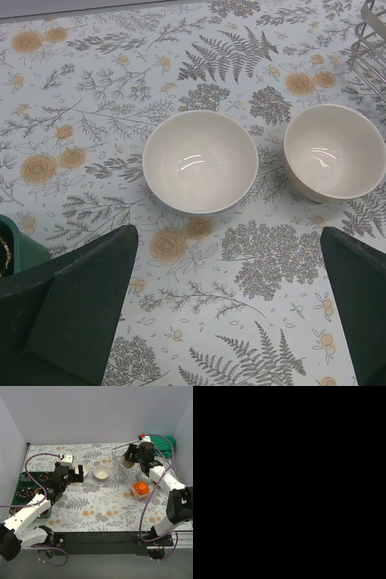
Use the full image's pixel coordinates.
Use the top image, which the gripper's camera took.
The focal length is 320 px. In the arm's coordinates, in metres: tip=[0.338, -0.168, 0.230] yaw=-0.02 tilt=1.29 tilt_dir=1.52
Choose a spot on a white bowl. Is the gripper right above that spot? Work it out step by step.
White bowl: at (199, 161)
Going straight down, the gripper lands at: (209, 288)
Offset right in the image ≈ -0.018 m
Offset up in the image ≈ 0.141 m
Image right, in the arm's axes = (cos(yaw), sin(yaw)) = (cos(-0.02), sin(-0.02)) = (1.000, -0.020)
Image up, in the arm's axes = (-sin(yaw), cos(yaw)) = (0.020, 1.000)
Move = offset right · image right + offset up · image up = -0.018 · (1.000, -0.020) + 0.141 · (0.020, 1.000) = (-0.015, 0.141) m
Target = tip + move = (0.338, -0.168) + (-0.015, 0.141) = (0.323, -0.027) m
Length of the move = √((-0.015)² + 0.141²) = 0.142 m
Lined up (within 0.02 m)? 0.142 ≥ 0.02, so no
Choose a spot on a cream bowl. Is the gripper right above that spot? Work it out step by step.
Cream bowl: at (335, 152)
Going straight down, the gripper lands at: (209, 288)
Offset right in the image ≈ 0.154 m
Offset up in the image ≈ 0.170 m
Image right, in the arm's axes = (cos(yaw), sin(yaw)) = (cos(-0.02), sin(-0.02)) = (1.000, -0.020)
Image up, in the arm's axes = (-sin(yaw), cos(yaw)) = (0.020, 1.000)
Move = offset right · image right + offset up · image up = 0.154 · (1.000, -0.020) + 0.170 · (0.020, 1.000) = (0.157, 0.167) m
Target = tip + move = (0.338, -0.168) + (0.157, 0.167) = (0.495, -0.001) m
Length of the move = √(0.157² + 0.167²) = 0.229 m
Lined up (within 0.02 m)? 0.229 ≥ 0.02, so no
